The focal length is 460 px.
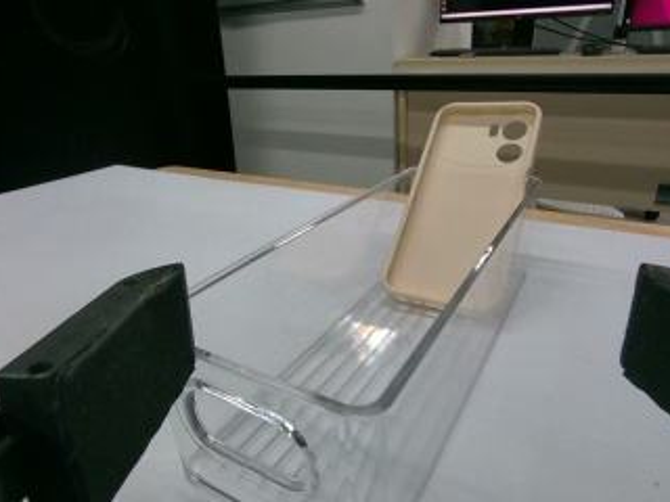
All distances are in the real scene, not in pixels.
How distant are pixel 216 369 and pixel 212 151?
1.649 m

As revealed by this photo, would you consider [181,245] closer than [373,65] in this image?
Yes

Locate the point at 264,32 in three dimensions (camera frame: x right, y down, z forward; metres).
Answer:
(-0.252, -0.795, 1.664)

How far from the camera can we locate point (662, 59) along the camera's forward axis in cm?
110.0

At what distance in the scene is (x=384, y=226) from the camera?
32.9 centimetres

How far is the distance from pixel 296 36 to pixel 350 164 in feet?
1.582

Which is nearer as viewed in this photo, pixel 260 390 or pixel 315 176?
pixel 260 390

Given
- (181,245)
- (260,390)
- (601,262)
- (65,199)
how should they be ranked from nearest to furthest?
(260,390) < (601,262) < (181,245) < (65,199)

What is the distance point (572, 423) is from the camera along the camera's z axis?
0.196 metres

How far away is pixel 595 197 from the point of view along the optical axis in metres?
1.329

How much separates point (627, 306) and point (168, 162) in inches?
64.00

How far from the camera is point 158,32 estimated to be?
1.498 metres

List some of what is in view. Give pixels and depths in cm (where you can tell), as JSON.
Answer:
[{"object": "bin", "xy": [269, 417]}, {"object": "case", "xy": [461, 206], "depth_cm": 31.6}]

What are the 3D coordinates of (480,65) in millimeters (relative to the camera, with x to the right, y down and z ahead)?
(435, -553, 1325)

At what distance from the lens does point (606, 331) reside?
258mm

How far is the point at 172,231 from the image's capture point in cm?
46.4

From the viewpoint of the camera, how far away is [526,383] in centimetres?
22.2

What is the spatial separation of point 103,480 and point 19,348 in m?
0.271
